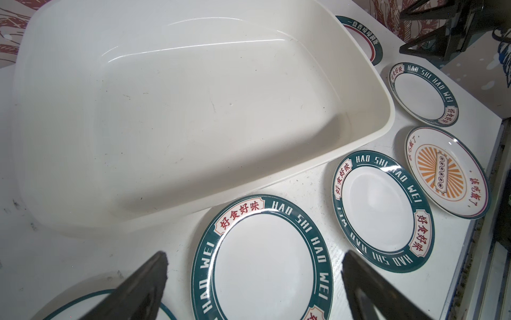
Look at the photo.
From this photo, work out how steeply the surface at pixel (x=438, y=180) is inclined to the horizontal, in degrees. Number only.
1

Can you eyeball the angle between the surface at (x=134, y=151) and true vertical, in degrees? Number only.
85

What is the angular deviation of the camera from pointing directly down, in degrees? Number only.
27

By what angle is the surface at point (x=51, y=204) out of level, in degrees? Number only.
81

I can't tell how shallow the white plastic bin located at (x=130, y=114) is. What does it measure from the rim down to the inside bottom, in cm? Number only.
8.1

